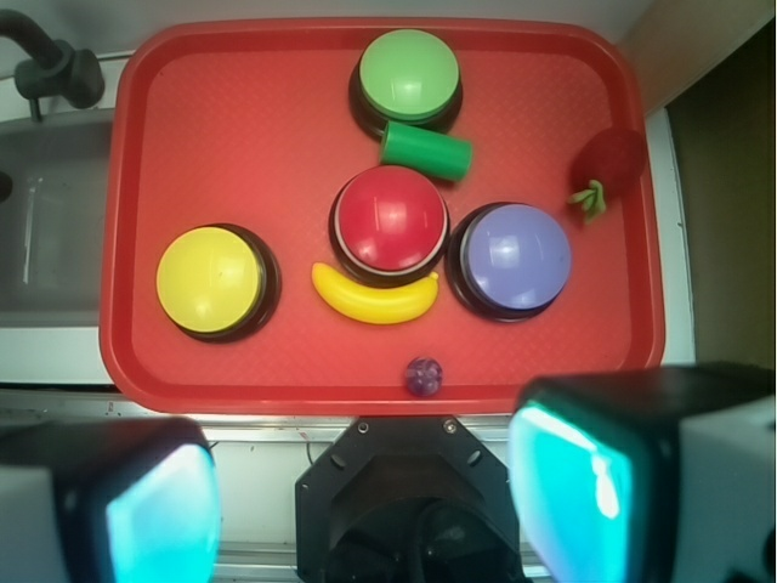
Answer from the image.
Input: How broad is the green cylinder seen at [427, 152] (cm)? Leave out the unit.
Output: 3
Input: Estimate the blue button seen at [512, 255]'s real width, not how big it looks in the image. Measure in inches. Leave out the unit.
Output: 3
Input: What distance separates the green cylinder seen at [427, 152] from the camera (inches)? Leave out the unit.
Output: 11
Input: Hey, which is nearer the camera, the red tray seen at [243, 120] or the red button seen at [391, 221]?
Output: red button
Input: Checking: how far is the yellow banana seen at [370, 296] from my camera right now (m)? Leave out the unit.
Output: 0.27
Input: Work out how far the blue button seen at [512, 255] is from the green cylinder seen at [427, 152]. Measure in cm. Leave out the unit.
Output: 9
